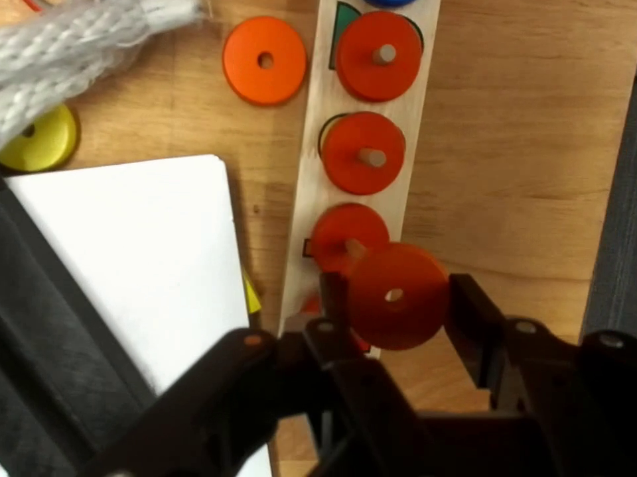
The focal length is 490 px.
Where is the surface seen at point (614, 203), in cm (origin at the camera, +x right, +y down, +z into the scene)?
(77.4, -9.1, 128.9)

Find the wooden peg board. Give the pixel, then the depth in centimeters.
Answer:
(317, 197), 22.5 centimeters

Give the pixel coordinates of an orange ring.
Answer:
[407, 324]

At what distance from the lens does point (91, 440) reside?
0.671 feet

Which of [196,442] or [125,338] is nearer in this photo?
[196,442]

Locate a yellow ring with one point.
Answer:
[46,143]

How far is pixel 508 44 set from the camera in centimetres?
23.6

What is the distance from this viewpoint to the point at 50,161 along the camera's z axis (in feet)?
0.668

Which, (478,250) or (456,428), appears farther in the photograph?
(478,250)

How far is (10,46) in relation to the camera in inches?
6.22

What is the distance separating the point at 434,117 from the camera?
238 mm

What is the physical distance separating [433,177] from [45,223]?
0.581 ft

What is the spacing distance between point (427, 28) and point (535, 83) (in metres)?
0.065

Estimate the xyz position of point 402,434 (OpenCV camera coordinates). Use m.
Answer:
(0.014, 0.032, 0.080)

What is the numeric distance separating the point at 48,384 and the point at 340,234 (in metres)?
0.138

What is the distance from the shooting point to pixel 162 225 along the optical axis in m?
0.204

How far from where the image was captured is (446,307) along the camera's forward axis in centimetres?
16.6

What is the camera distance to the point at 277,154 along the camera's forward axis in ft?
0.751

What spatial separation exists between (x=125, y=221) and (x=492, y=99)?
18.1 cm
